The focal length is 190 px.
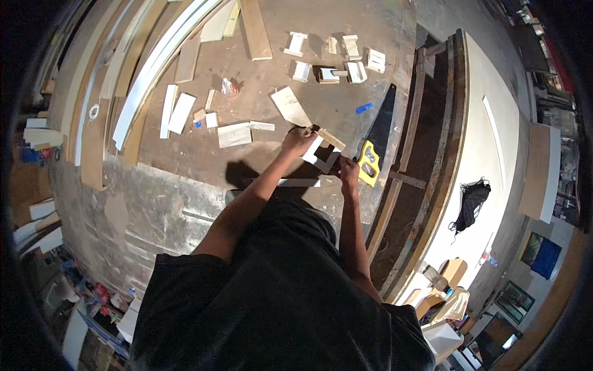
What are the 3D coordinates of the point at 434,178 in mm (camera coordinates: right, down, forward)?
(762, -36, 897)

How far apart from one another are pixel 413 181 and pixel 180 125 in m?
1.30

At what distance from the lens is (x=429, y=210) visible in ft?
2.93

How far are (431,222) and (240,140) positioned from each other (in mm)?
990

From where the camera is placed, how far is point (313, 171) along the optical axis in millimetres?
642

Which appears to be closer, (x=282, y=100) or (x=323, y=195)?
(x=282, y=100)

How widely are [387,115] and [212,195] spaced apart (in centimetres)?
121.0

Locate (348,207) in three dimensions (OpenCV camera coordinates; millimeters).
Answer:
(132, 63, 518)

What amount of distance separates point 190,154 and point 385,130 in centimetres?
68.9

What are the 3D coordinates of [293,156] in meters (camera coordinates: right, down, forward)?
(-0.019, -0.070, 0.480)

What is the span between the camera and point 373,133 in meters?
0.62

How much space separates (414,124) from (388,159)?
0.79 m

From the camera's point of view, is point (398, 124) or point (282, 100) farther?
point (398, 124)

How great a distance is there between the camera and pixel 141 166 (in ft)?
3.33

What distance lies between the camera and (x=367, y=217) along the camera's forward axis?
0.70 metres

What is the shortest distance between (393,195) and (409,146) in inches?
15.13

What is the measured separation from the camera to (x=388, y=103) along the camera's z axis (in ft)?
2.01

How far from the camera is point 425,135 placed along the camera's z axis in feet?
4.82

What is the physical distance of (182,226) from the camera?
1276mm

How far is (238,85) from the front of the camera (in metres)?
0.54
